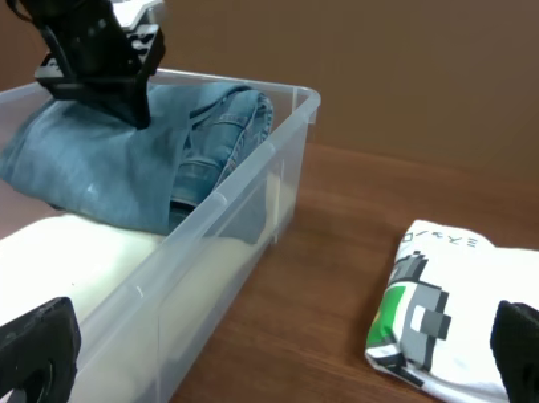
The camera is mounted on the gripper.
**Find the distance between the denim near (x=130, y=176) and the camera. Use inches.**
Around 14.2 inches

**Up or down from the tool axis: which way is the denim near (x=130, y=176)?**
Down

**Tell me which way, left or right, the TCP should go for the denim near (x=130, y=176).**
Left

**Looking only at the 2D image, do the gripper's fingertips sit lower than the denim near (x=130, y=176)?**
Yes

